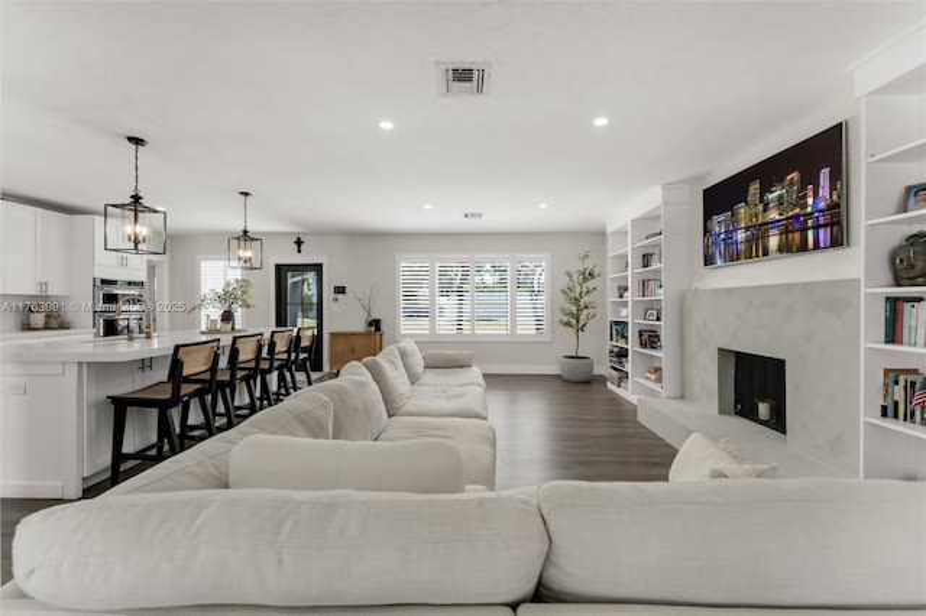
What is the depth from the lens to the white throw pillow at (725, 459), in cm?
129.6
